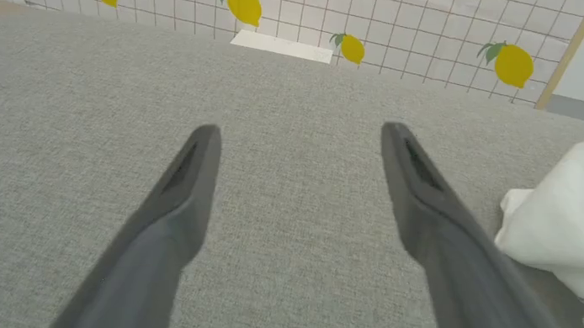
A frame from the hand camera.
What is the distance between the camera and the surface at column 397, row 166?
9 cm
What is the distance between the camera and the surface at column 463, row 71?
88 cm
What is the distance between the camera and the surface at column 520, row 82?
87 cm
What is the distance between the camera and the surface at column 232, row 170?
26 cm
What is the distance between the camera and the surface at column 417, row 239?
9 cm
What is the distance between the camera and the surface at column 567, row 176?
21 cm
